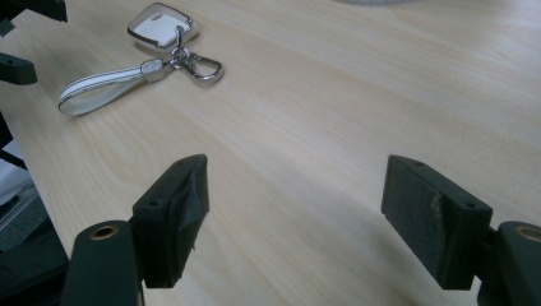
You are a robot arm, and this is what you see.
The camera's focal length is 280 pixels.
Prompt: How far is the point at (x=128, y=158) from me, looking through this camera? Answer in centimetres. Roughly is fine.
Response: 19 cm

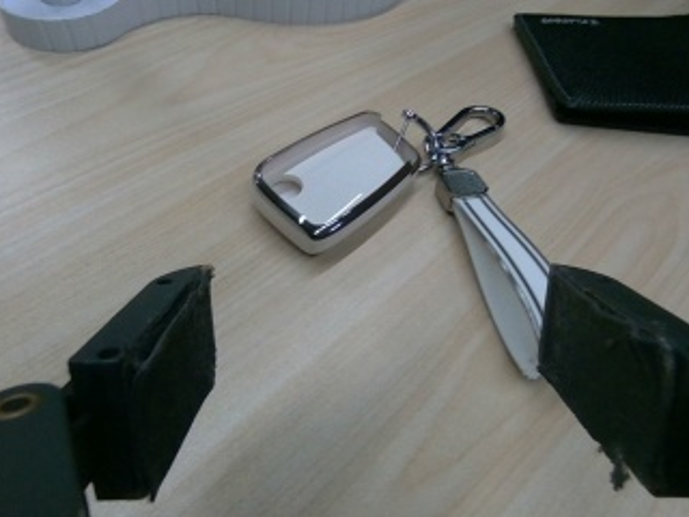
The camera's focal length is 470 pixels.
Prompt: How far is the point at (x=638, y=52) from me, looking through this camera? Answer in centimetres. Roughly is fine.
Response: 25 cm

